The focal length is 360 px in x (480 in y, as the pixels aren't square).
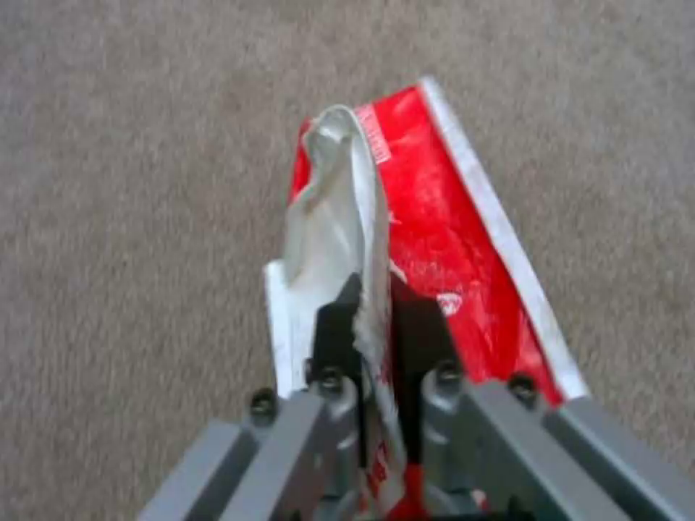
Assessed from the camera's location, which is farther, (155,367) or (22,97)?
(22,97)

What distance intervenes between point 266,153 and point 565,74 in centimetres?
18.7

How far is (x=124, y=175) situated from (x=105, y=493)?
10.6cm

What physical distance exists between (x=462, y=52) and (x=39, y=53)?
0.246 meters

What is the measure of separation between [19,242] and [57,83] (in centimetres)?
7.7

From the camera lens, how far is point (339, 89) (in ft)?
0.666

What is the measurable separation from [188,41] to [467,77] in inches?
6.58

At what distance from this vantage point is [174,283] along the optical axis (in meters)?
0.152

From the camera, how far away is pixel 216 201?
6.66 inches

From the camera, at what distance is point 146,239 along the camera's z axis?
0.522 ft

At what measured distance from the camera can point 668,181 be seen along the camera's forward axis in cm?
19.2

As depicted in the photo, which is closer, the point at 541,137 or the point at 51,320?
the point at 51,320

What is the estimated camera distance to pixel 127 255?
0.509 feet

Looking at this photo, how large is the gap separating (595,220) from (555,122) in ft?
0.167

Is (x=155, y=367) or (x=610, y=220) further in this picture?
(x=610, y=220)

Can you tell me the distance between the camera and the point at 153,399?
13.4 centimetres

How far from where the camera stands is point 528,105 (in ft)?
0.682

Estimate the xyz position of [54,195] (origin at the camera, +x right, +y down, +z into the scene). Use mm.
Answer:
(-136, -21, 164)

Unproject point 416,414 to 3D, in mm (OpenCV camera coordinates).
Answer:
(19, 33, 98)

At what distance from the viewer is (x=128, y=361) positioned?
0.139m

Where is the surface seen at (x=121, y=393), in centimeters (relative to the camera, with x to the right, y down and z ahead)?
(-8.5, 3.9, 13.4)
